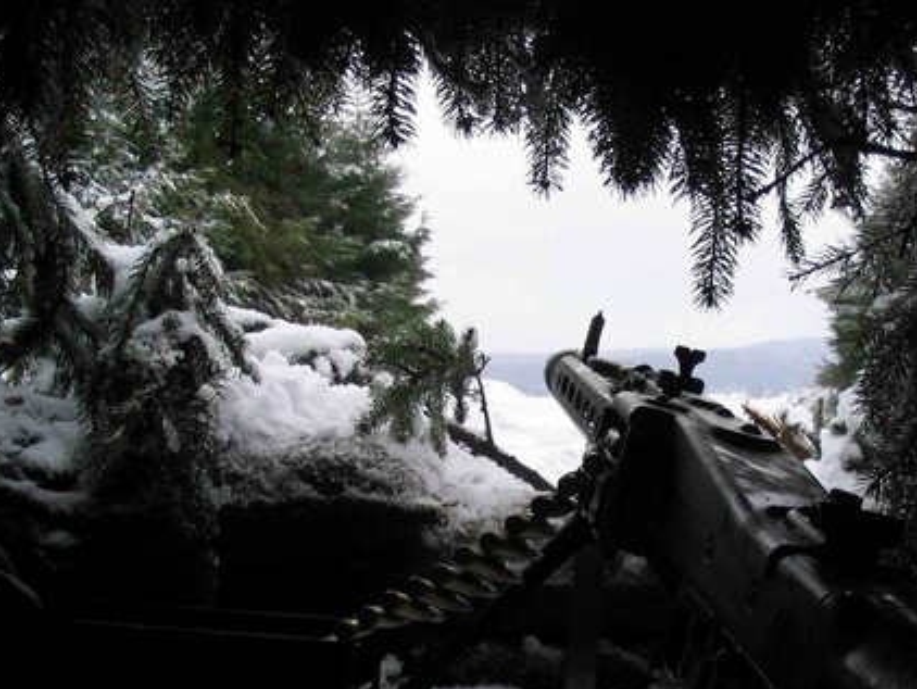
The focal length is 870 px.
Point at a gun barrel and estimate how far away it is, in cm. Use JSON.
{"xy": [579, 390], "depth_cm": 104.4}
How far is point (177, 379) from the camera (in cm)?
116.6
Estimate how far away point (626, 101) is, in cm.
64.7
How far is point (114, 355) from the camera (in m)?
1.139
